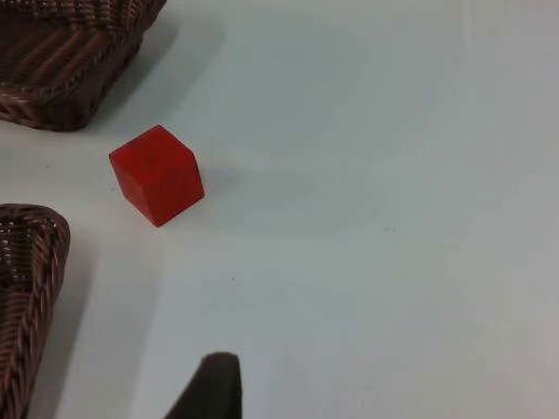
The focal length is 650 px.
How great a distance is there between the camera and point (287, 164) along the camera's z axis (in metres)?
0.55

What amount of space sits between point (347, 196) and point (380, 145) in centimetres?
6.4

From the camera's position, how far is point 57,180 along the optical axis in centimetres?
55.1

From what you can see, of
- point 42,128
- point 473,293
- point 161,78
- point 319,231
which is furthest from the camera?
point 161,78

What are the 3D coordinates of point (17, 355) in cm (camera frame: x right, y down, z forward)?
(-14.6, 8.2, 36.6)

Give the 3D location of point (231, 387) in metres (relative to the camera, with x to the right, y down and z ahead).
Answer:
(-0.007, 0.027, 0.099)

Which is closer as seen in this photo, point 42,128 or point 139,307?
point 139,307

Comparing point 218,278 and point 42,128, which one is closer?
point 218,278

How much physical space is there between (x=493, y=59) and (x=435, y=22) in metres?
0.08

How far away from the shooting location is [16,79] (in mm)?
625

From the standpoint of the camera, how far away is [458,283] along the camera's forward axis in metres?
0.46

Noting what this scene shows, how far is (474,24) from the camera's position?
655mm

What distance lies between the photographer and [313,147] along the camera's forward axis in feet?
1.83

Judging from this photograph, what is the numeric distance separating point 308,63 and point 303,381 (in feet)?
1.09

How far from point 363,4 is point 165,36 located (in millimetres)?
208

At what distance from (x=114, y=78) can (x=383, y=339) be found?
0.35 metres

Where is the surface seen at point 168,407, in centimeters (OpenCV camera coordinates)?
(-6.9, 12.4, 41.0)

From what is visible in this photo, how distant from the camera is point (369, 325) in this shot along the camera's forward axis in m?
0.44

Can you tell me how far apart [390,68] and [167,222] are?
261 mm

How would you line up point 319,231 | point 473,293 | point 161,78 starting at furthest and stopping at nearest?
point 161,78
point 319,231
point 473,293

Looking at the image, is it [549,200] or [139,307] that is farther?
[549,200]

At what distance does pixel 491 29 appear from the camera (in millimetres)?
647

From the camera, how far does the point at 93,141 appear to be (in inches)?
22.87
